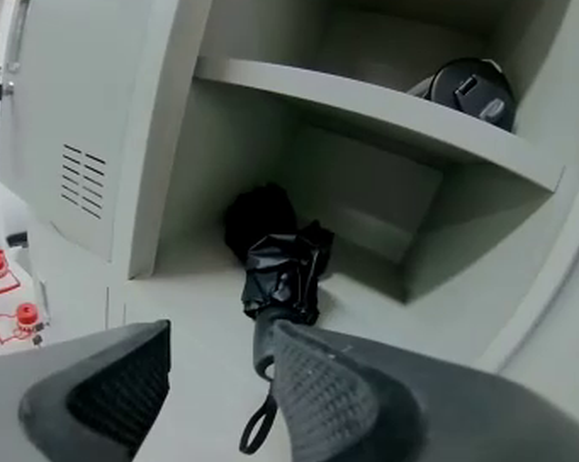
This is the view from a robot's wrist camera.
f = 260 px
Find the depth of the folded black umbrella. Round it.
Answer: 23 centimeters
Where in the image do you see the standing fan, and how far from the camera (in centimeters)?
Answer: I can't tell, because I don't see any standing fan.
The open locker at (362, 106) — depth? Round it.
Answer: 16 centimeters
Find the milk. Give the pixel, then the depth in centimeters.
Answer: The camera can't see the milk from here.
Of the spot at pixel (97, 145) and the spot at pixel (22, 342), which has the smaller depth?
Answer: the spot at pixel (97, 145)
Does the camera see the spot at pixel (236, 376) from a shorter distance than the spot at pixel (410, 216)?
Answer: yes
